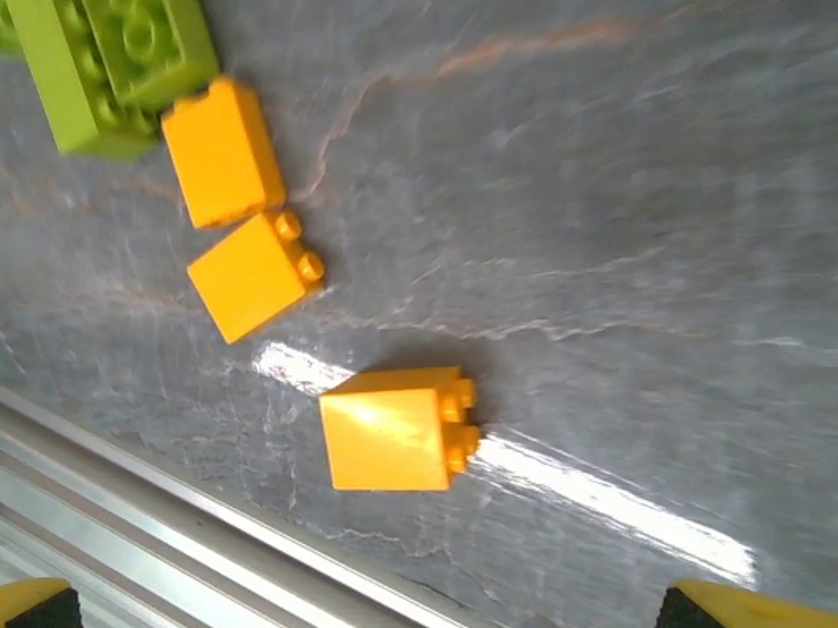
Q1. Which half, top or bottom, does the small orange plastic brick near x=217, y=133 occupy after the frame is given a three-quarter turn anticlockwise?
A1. top

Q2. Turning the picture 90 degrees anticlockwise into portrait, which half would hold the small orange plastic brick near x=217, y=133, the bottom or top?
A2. bottom

